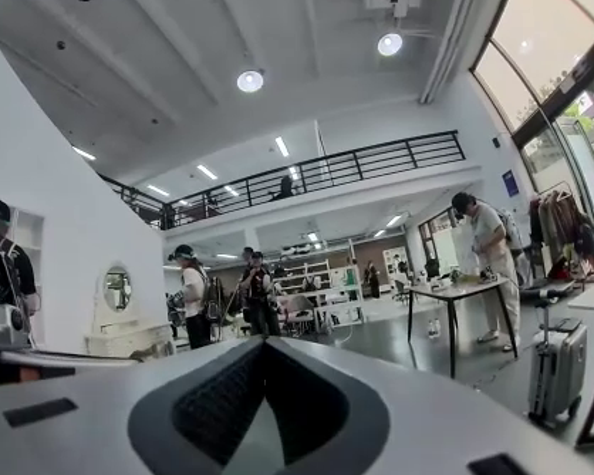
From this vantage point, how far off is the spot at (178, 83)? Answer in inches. 172.0in
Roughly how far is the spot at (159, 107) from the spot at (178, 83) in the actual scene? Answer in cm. 91.0cm
